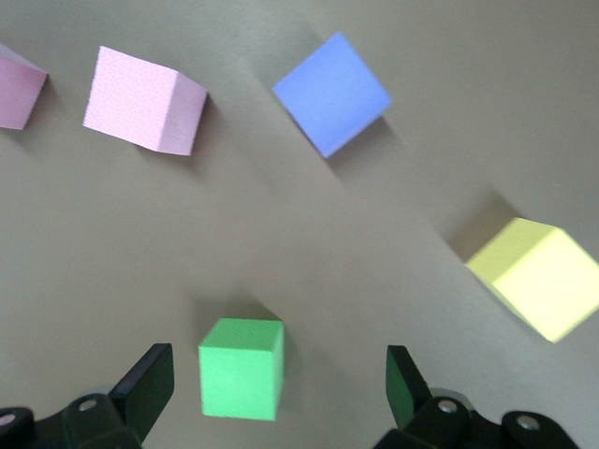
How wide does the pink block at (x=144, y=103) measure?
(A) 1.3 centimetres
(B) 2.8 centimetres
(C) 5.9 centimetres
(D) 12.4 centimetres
C
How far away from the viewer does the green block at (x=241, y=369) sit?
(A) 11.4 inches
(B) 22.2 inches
A
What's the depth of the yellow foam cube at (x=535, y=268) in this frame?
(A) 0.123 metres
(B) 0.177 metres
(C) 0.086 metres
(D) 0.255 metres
D
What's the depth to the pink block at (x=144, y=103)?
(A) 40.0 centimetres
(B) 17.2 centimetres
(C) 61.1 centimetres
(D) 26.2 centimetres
D
